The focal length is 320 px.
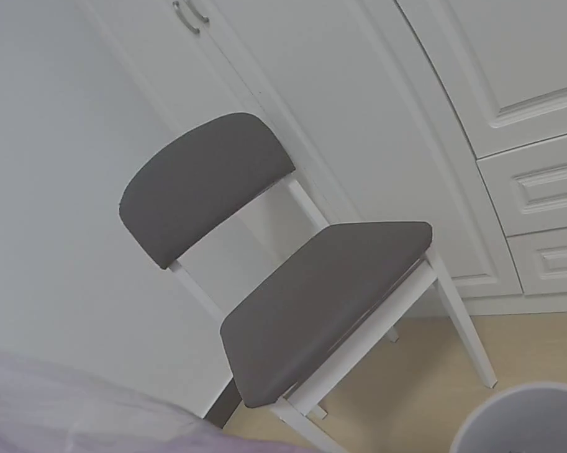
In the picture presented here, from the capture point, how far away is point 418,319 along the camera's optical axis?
910 millimetres

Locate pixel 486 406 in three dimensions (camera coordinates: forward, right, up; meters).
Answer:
(0.328, 0.270, -0.236)

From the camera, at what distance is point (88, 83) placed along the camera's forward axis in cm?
105.5

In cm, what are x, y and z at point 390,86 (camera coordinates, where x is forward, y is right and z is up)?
(57.4, 18.9, 26.9)

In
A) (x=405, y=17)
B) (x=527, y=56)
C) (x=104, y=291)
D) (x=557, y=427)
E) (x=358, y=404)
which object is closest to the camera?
(x=557, y=427)

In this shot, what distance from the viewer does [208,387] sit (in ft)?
3.69

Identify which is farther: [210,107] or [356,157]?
[210,107]

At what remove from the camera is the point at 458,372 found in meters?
0.65

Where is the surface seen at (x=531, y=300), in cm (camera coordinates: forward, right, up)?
(61.7, 59.7, -15.7)

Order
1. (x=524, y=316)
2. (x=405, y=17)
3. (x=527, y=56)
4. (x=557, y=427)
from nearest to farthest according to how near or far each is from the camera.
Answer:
(x=557, y=427)
(x=527, y=56)
(x=405, y=17)
(x=524, y=316)

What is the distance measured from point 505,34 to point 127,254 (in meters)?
1.18

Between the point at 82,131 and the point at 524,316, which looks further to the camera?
the point at 82,131

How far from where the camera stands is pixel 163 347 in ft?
3.56

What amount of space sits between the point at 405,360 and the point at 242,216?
71.1cm

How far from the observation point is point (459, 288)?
73.9 centimetres

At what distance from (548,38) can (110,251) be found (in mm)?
1259

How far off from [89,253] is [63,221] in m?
0.14

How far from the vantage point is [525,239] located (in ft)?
1.82

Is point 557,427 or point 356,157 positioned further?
point 356,157

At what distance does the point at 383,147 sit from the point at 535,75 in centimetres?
32.4

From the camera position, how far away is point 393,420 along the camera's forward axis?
2.161 feet

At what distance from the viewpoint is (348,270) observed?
1.642 feet

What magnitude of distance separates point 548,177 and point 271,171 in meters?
0.57
